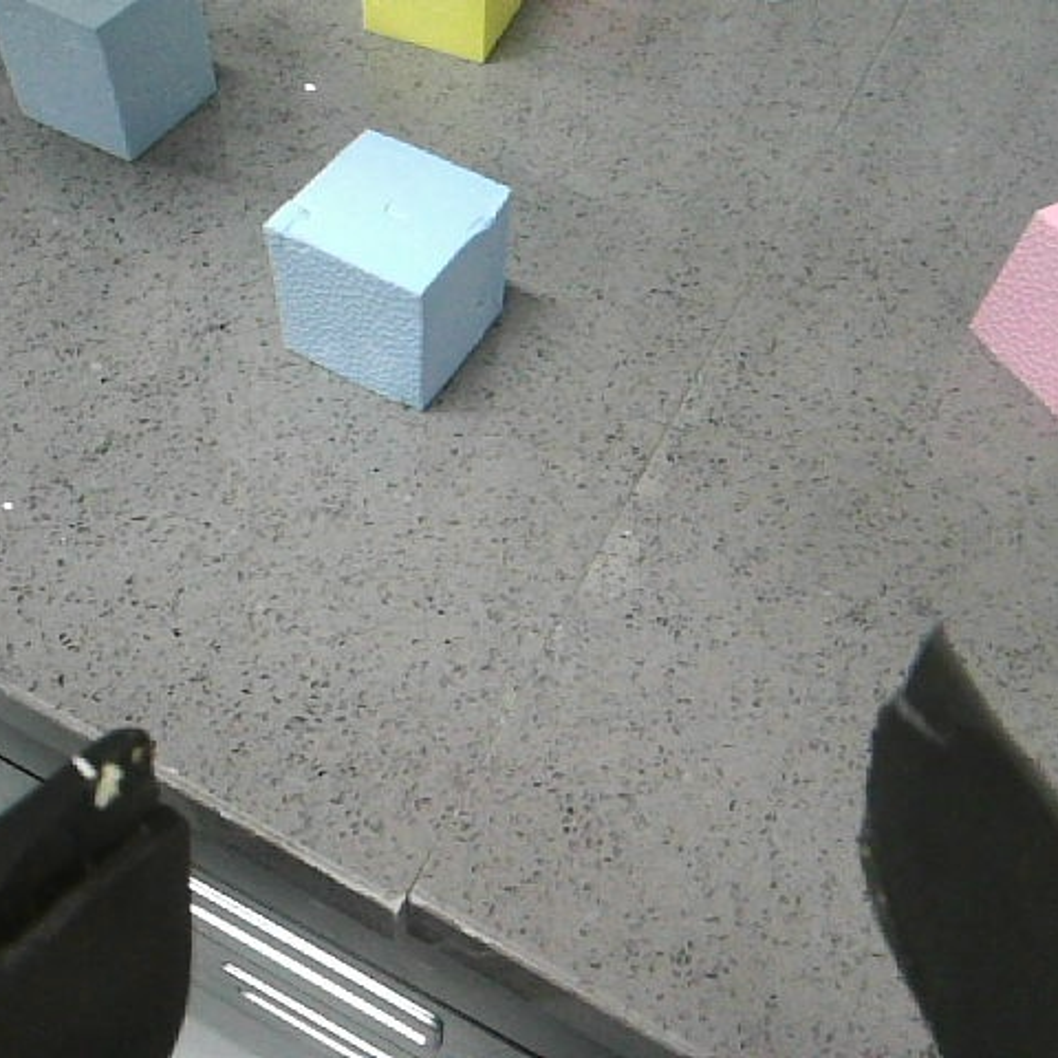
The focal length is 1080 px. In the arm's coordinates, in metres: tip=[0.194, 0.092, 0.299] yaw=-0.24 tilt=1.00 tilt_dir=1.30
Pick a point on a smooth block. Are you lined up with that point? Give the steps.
Smooth block: pixel (109, 71)
Spot straight below the gripper: below the picture
Offset right in the picture ≈ -0.146 m
Offset up in the picture ≈ 0.342 m
Picture right, in the arm's axes = (cos(yaw), sin(yaw)) = (cos(-0.24), sin(-0.24)) = (0.971, -0.238)
Picture up, in the arm's axes = (-sin(yaw), cos(yaw)) = (0.238, 0.971)
Move = offset right × picture right + offset up × picture up = -0.146 × (0.971, -0.238) + 0.342 × (0.238, 0.971) = (-0.060, 0.367) m
Target = tip + move = (0.194, 0.092) + (-0.060, 0.367) = (0.134, 0.459) m
Distance to move = √((-0.060)² + 0.367²) = 0.372 m
Lined up (within 0.02 m)? 0.372 ≥ 0.02, so no
